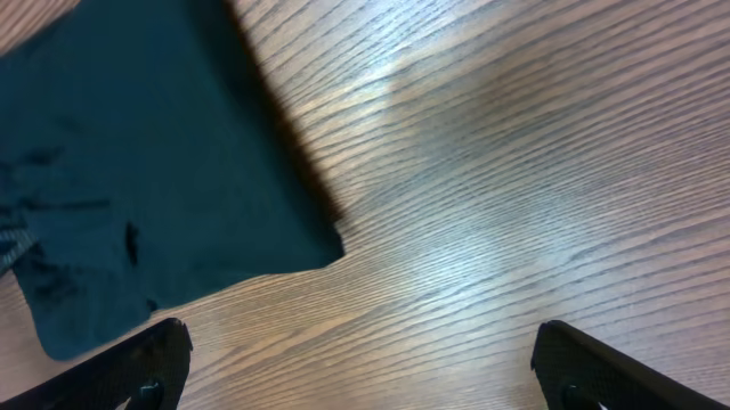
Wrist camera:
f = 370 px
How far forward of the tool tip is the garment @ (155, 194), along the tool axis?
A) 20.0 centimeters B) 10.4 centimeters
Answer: A
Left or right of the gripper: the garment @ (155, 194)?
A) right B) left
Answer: B
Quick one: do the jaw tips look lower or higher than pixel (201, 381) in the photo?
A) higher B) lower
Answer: A
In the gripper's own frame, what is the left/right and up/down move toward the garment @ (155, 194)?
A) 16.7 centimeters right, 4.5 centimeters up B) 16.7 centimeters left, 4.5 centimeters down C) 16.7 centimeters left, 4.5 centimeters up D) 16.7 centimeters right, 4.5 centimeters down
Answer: B
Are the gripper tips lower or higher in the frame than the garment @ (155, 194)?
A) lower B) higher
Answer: A
